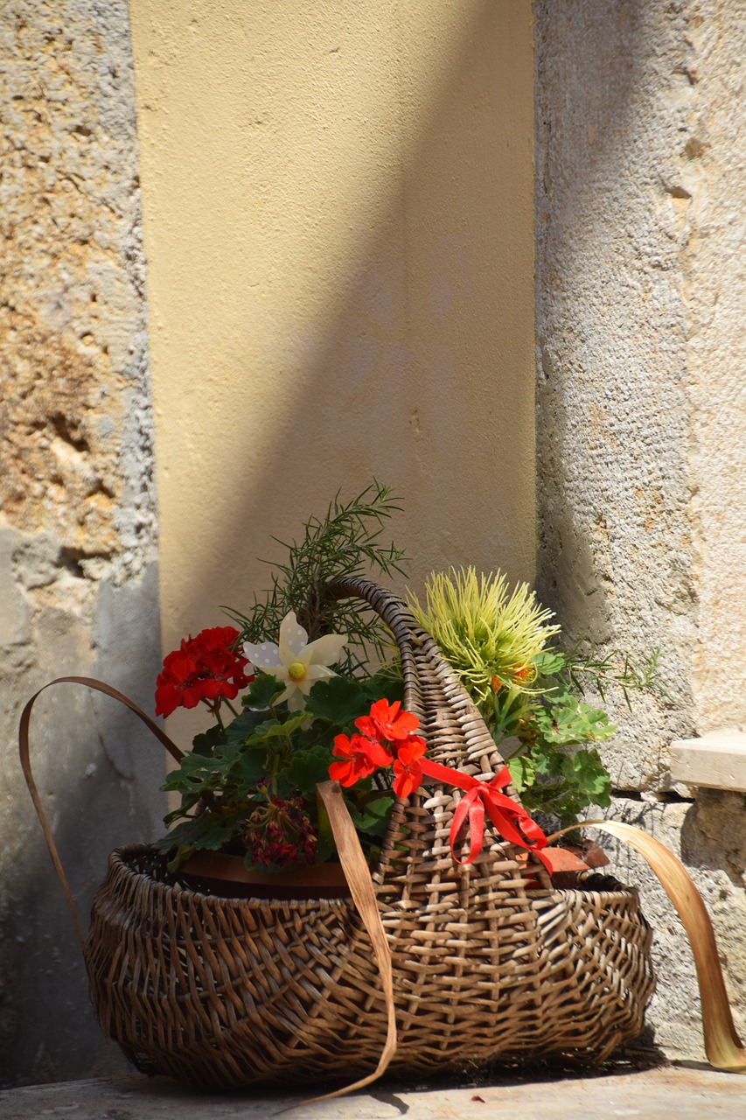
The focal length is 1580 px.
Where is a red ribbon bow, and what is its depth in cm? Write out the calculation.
Location: (494, 810)
Edges: (421, 760), (551, 866)
Apparent size = √((551 − 421)² + (866 − 760)²) = 168 px
True size ≈ 11.6 cm
Depth = focal length × true size / apparent size = 1580 × 11.6 / 168 = 109.1 cm
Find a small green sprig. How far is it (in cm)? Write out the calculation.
Location: (325, 566)
Edges: (274, 637), (387, 487)
Apparent size = √((387 − 274)² + (637 − 487)²) = 188 px
True size ≈ 16.5 cm
Depth = focal length × true size / apparent size = 1580 × 16.5 / 188 = 138.7 cm
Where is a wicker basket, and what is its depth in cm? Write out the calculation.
Location: (327, 966)
Edges: (94, 983), (637, 903)
Apparent size = √((637 − 94)² + (983 − 903)²) = 549 px
True size ≈ 38.2 cm
Depth = focal length × true size / apparent size = 1580 × 38.2 / 549 = 109.9 cm
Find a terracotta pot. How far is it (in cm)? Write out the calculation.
Location: (260, 883)
Edges: (177, 874), (347, 887)
Apparent size = √((347 − 177)² + (887 − 874)²) = 170 px
True size ≈ 12.2 cm
Depth = focal length × true size / apparent size = 1580 × 12.2 / 170 = 113.4 cm
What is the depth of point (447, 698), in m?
1.142
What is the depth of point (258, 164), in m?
1.495
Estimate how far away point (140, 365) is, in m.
1.418
